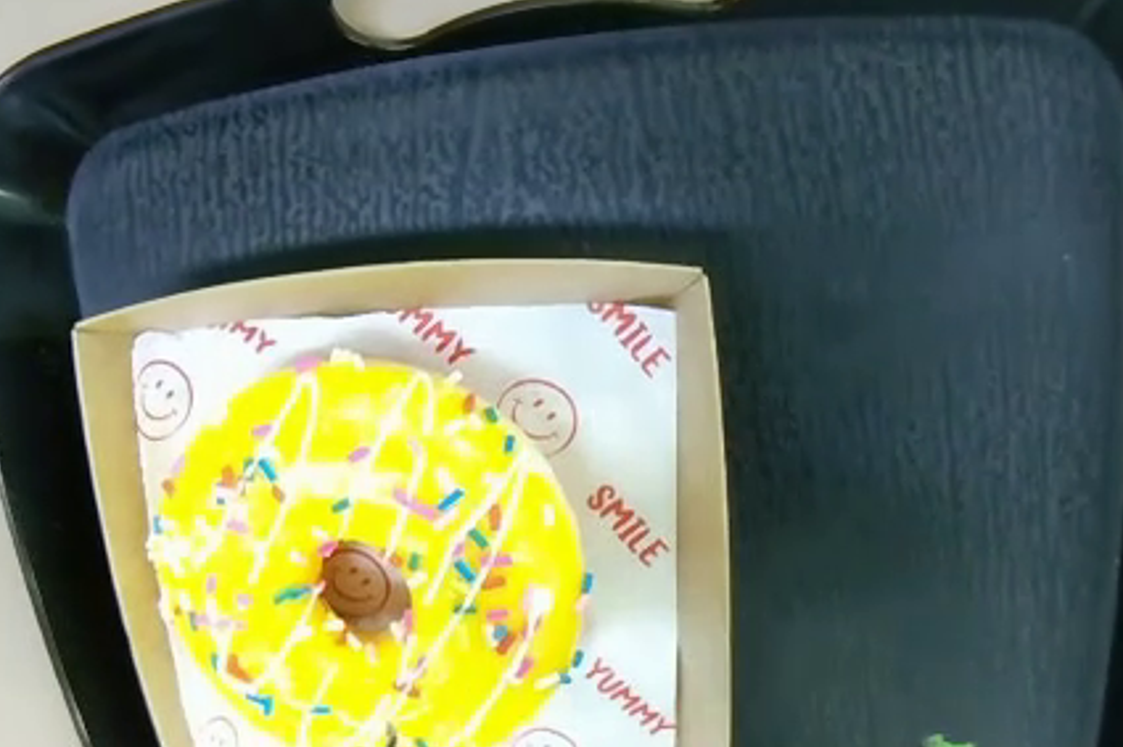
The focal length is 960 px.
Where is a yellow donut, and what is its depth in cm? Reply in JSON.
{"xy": [336, 450], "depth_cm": 17.8}
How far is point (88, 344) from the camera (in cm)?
17.6
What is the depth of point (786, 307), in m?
0.198
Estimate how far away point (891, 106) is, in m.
0.183
